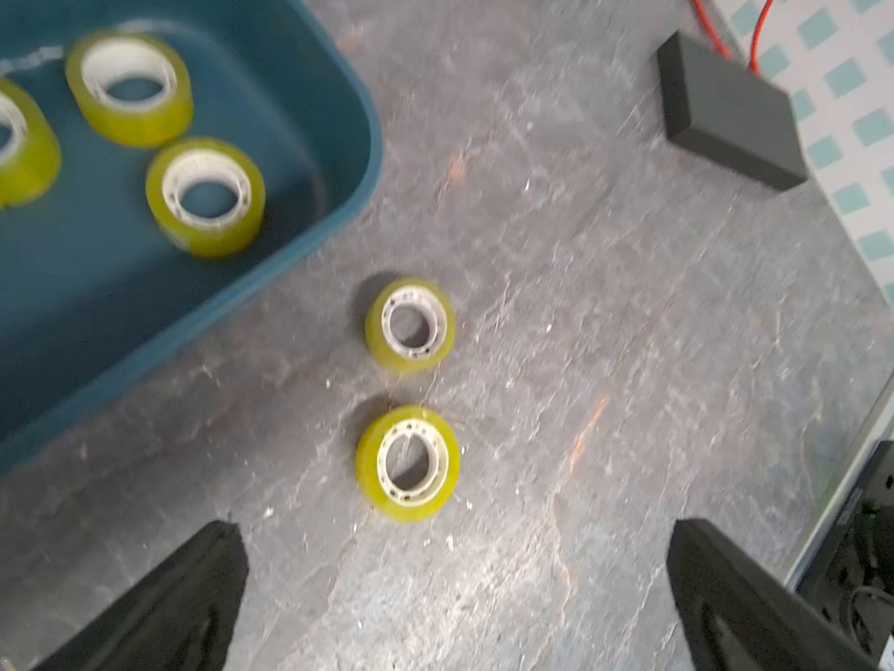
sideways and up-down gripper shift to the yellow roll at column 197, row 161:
Left by 4.6 in, then up by 1.8 in
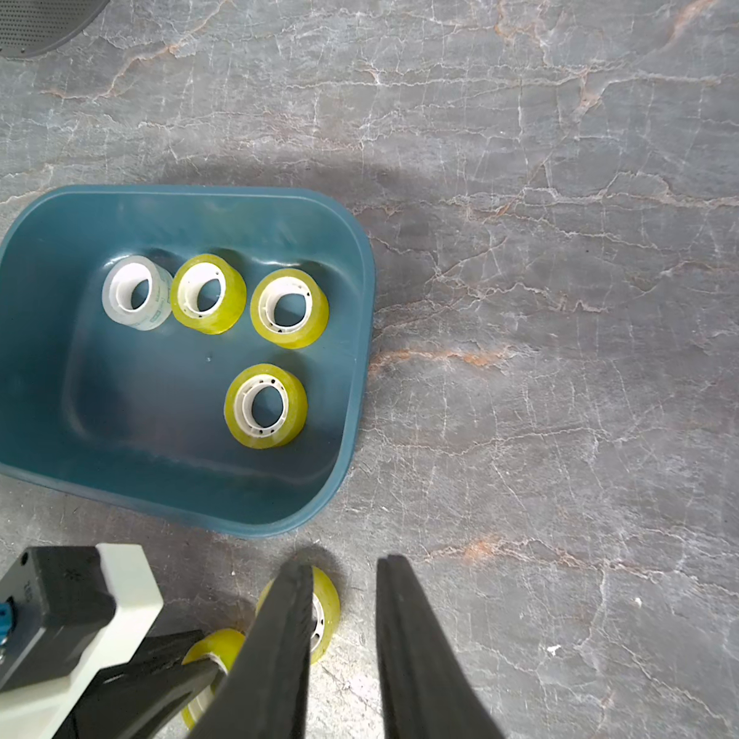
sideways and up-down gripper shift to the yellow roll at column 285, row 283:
Left by 1.6 in, then up by 0.4 in
